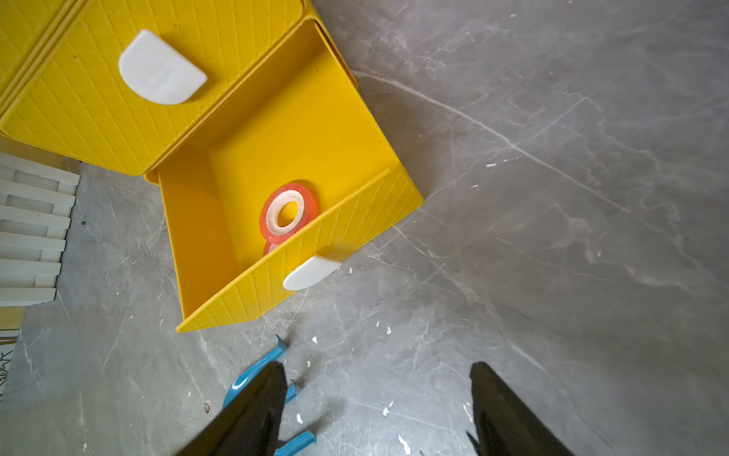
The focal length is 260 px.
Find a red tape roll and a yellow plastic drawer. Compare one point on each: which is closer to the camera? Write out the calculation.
Red tape roll: at (289, 193), depth ≈ 23.1 cm
Yellow plastic drawer: at (292, 127), depth ≈ 25.9 cm
Compare the depths: 23.1 < 25.9
Closer: red tape roll
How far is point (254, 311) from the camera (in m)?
0.21
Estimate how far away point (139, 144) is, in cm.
19.3
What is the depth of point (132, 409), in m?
0.27
